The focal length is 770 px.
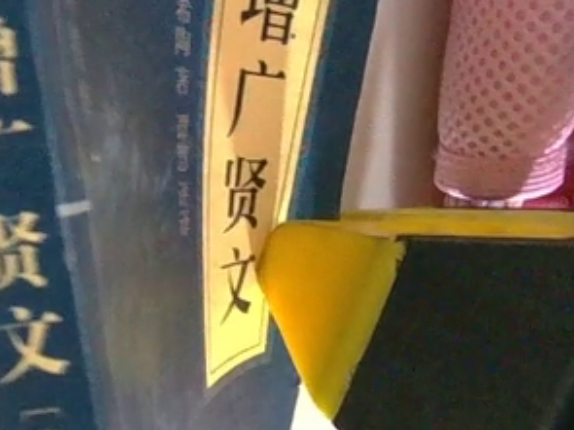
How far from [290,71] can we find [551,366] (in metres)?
0.074

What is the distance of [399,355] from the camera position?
0.427 feet

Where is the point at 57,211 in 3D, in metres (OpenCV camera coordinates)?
(-0.017, 0.000, 0.055)

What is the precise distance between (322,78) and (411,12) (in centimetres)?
3.8

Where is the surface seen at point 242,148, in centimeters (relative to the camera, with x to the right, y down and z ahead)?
(-0.9, -1.2, 14.7)

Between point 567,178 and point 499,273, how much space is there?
0.098 meters

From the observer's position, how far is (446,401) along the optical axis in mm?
127

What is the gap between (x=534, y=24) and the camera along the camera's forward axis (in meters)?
0.179

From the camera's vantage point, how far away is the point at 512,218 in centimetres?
16.1

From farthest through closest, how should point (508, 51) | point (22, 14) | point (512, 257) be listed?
point (508, 51), point (512, 257), point (22, 14)

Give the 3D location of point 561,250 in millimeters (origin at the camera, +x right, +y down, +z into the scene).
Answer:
(40, 5, 120)

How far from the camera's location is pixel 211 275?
5.53 inches

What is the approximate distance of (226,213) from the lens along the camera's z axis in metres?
0.145

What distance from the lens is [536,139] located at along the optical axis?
0.185m

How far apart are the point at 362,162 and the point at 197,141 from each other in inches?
2.63

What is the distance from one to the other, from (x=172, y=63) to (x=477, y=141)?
3.52 inches

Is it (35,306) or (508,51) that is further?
(508,51)

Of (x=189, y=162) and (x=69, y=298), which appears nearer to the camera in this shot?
(x=69, y=298)

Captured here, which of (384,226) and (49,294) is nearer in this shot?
(49,294)

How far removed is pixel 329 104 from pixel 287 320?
51 mm

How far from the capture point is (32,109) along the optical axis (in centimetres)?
5.4

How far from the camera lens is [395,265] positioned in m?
0.130

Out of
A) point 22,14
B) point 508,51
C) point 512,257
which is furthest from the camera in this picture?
point 508,51
